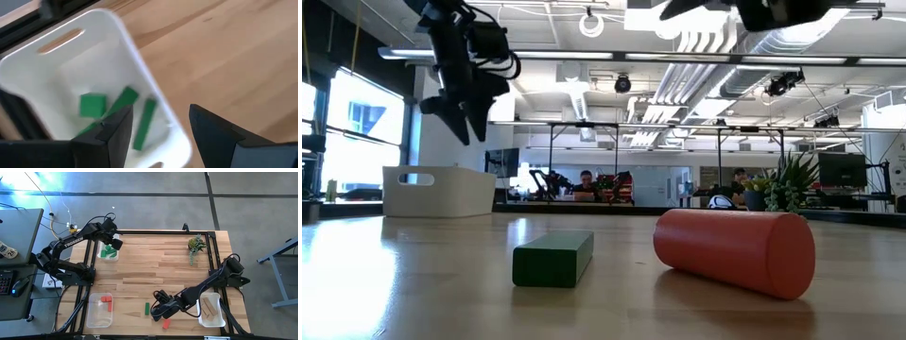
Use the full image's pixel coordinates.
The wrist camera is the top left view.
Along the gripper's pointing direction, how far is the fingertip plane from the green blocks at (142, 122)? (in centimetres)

10 cm along the approach axis.

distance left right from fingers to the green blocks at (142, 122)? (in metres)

Just about 0.02 m to the left.

